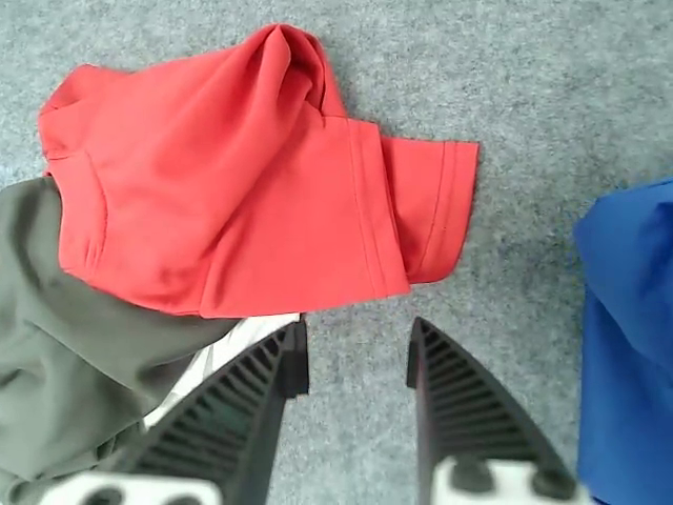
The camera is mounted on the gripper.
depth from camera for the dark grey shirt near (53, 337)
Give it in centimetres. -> Its depth is about 22.1 cm.
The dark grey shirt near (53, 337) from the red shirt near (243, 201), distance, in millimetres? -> 108 mm or so.
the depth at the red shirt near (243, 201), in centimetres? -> 23.5 cm from the camera.
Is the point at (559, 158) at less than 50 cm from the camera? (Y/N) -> Y
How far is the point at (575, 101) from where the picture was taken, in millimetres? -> Roughly 255 mm from the viewpoint.
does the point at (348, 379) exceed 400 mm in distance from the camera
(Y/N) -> N
